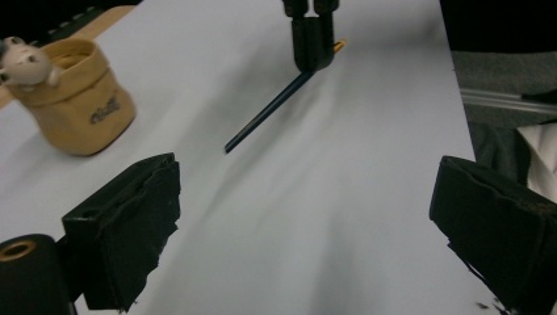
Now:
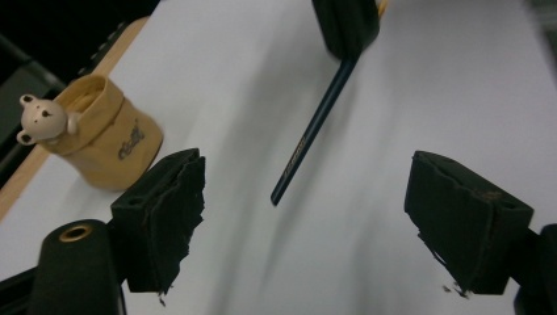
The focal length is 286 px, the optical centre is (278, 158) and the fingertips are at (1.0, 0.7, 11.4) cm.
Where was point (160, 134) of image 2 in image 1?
[134, 111]
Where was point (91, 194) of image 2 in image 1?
[47, 154]
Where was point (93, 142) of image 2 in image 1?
[70, 99]
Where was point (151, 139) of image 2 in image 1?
[125, 113]
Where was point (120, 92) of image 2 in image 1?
[105, 61]
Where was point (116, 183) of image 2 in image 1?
[79, 146]
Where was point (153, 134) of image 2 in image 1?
[127, 109]
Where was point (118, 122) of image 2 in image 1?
[98, 88]
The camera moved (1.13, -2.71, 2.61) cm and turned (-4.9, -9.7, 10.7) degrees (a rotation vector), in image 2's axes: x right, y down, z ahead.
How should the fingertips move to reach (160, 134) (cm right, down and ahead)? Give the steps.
Same point in image 1: (134, 111)
Lens distortion: small
Corrected for the turn = (134, 111) rotated by (4.9, 9.7, -10.7) degrees = (181, 112)
Parallax in y = 112 - 134 = -22 px
Pixels from centre = 112 - 158 = -46 px
Depth = (focal length * move down - pixels from centre * move ahead) / parallax = (286 * (-2.71) - (-46) * 2.61) / (-22) = (-775.06 - (-120.06)) / (-22) = -655 / (-22) = 29.8 cm
Right of the camera = (x - centre x) * depth / focal length = (160 - 278) * 29.8 / 286 = -12.3 cm
Down from the camera = (y - centre y) * depth / focal length = (134 - 158) * 29.8 / 286 = -2.5 cm
Offset = (right, down, depth) - fingertips = (-12.3, -2.5, 29.8) - (1.0, 0.7, 11.4) = (-13.3, -3.2, 18.4) cm
Between the fingers? no
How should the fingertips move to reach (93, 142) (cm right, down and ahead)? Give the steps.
Same point in image 1: (70, 99)
Lens distortion: small
Corrected for the turn = (70, 99) rotated by (4.9, 9.7, -10.7) degrees = (125, 113)
Parallax in x = 125 - 93 = 32 px
Pixels from centre = 125 - 278 = -153 px
Depth = (focal length * move right - pixels from centre * move ahead) / parallax = (286 * 1.13 - (-153) * 2.61) / 32 = (323.18 - (-399.33)) / 32 = 722.51 / 32 = 22.6 cm
Right of the camera = (x - centre x) * depth / focal length = (93 - 278) * 22.6 / 286 = -14.6 cm
Down from the camera = (y - centre y) * depth / focal length = (142 - 158) * 22.6 / 286 = -1.3 cm
Offset = (right, down, depth) - fingertips = (-14.6, -1.3, 22.6) - (1.0, 0.7, 11.4) = (-15.6, -2.0, 11.2) cm
Between the fingers? no
